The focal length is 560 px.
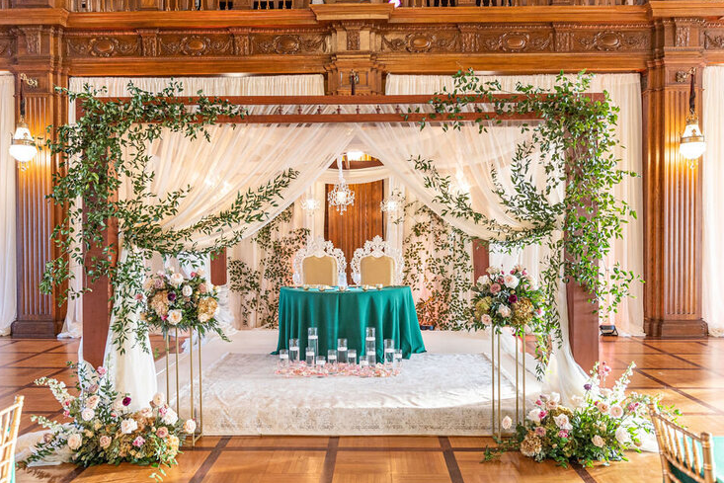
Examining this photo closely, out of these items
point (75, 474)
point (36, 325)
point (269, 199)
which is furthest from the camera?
point (36, 325)

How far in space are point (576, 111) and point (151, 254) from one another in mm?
2979

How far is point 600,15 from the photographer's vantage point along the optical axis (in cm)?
703

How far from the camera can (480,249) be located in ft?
21.7

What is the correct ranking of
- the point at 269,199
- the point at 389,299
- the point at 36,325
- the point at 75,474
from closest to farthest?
the point at 75,474
the point at 269,199
the point at 389,299
the point at 36,325

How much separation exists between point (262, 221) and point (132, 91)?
119 cm

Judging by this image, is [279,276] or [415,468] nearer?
[415,468]

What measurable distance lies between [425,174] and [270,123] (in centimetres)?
113

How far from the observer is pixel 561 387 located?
372 centimetres

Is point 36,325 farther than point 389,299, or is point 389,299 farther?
point 36,325

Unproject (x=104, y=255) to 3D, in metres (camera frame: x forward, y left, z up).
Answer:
(3.62, 1.68, -0.09)

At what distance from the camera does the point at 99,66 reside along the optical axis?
24.1 ft

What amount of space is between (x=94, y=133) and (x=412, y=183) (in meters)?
2.11

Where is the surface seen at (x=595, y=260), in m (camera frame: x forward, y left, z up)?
(3.72, -1.56, -0.13)

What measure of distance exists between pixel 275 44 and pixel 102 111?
410 centimetres

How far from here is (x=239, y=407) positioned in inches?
153

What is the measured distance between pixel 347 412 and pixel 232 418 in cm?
79

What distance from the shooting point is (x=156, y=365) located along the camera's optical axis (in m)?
5.30

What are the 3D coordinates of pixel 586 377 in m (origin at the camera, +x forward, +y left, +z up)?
(3.65, -1.47, -0.89)

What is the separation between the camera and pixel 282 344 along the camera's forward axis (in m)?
5.61

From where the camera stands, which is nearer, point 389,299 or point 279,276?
point 389,299

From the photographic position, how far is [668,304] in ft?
23.2

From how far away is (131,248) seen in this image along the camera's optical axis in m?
3.65
